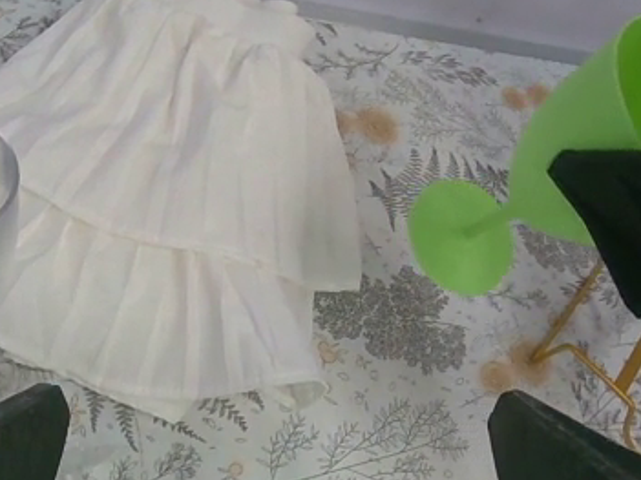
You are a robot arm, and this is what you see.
how far is the white cloth seen at 187,199 away from the gripper tips
(Unit: cm)
about 32.4 cm
